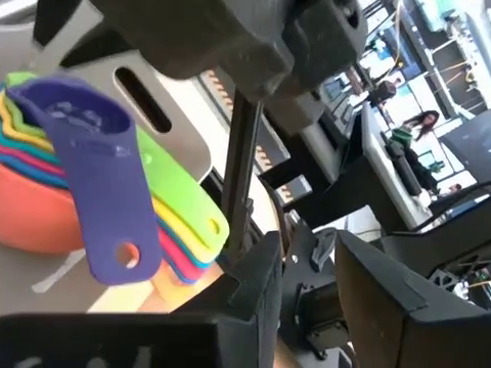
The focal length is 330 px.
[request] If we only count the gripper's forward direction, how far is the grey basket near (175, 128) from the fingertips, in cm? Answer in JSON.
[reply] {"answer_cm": 17.6}
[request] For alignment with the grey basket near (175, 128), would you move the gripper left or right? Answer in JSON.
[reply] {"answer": "left"}
